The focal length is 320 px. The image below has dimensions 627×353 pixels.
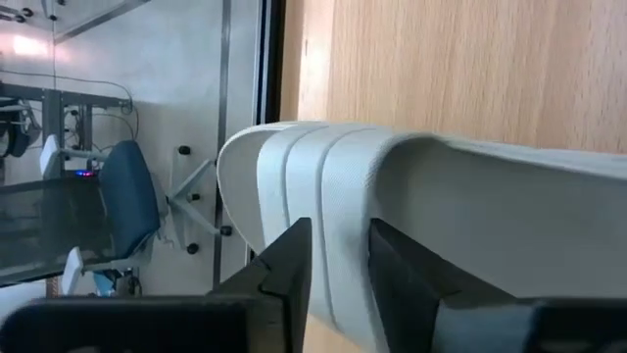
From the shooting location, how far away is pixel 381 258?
0.084 metres

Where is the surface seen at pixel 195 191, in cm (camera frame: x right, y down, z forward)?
(-75.6, 7.8, 199.1)

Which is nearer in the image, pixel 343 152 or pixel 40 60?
pixel 343 152

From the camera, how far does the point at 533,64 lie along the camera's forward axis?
6.06 inches

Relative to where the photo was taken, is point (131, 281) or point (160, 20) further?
point (131, 281)

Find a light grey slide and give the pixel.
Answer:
(411,205)

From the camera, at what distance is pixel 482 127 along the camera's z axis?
170 mm

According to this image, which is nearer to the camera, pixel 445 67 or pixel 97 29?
pixel 445 67

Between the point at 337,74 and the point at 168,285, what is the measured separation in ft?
8.568

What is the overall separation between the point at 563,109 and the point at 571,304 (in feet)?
0.492

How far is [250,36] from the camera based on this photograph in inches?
63.86

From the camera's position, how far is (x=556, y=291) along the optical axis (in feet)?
0.487

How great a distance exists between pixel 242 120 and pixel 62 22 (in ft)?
10.496

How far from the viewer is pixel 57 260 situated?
5.682ft

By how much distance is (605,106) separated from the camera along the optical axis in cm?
13.8

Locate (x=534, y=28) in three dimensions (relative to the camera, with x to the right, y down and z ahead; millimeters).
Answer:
(107, -73, 153)

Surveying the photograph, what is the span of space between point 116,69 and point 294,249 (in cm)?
333.5

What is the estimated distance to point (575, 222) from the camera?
0.140 m
